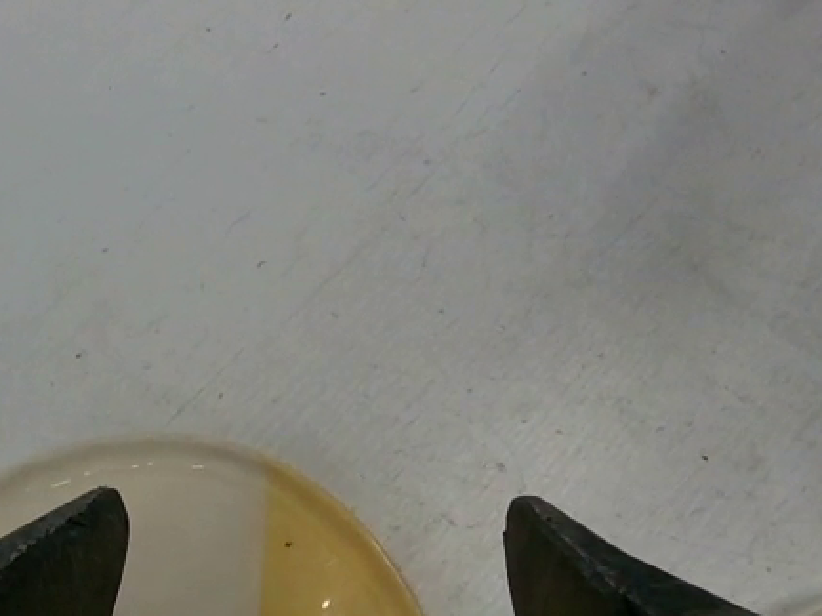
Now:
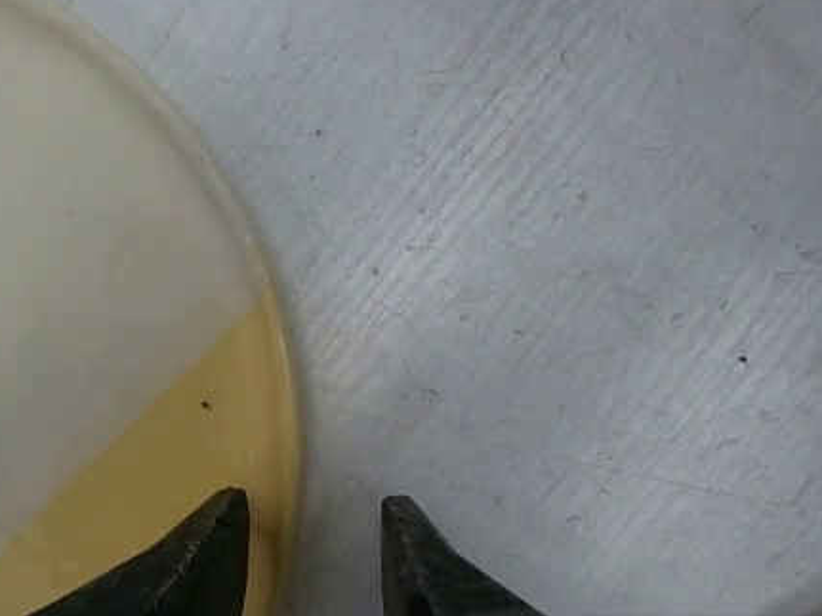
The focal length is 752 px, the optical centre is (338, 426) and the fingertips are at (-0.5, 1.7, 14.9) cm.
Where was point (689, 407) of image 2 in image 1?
[670, 485]
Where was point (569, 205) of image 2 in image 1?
[591, 360]
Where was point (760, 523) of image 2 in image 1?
[723, 566]
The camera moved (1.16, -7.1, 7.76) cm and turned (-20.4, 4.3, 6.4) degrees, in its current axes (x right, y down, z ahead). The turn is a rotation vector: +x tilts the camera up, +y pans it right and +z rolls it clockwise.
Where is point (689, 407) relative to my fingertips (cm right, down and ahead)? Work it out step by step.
In image 1: (670, 485)
Lens distortion: small
Corrected for the turn = (670, 485) rotated by (20.4, -4.3, -6.4) degrees = (607, 179)
Shift in y = 179 - 407 = -228 px
Pixels from centre = 179 - 426 = -247 px
Depth = (focal length * move down - pixels from centre * move ahead) / shift = (752 * (-7.1) - (-247) * 7.76) / (-228) = (-5339.2 - (-1916.72)) / (-228) = -3422.48 / (-228) = 15.0 cm
Right of the camera = (x - centre x) * depth / focal length = (689 - 338) * 15.0 / 752 = 7.0 cm
Down from the camera = (y - centre y) * depth / focal length = (407 - 426) * 15.0 / 752 = -0.4 cm
Offset = (right, down, depth) - fingertips = (7.0, -0.4, 15.0) - (-0.5, 1.7, 14.9) = (7.5, -2.1, 0.1) cm
Between the fingers? no
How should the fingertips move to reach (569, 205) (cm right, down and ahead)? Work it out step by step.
In image 1: (591, 360)
Lens distortion: small
Corrected for the turn = (591, 360) rotated by (20.4, -4.3, -6.4) degrees = (527, 46)
Shift in y = 46 - 205 = -159 px
Pixels from centre = 46 - 426 = -380 px
Depth = (focal length * move down - pixels from centre * move ahead) / shift = (752 * (-7.1) - (-380) * 7.76) / (-159) = (-5339.2 - (-2948.8)) / (-159) = -2390.4 / (-159) = 15.0 cm
Right of the camera = (x - centre x) * depth / focal length = (569 - 338) * 15.0 / 752 = 4.6 cm
Down from the camera = (y - centre y) * depth / focal length = (205 - 426) * 15.0 / 752 = -4.4 cm
Offset = (right, down, depth) - fingertips = (4.6, -4.4, 15.0) - (-0.5, 1.7, 14.9) = (5.1, -6.1, 0.1) cm
Between the fingers? no
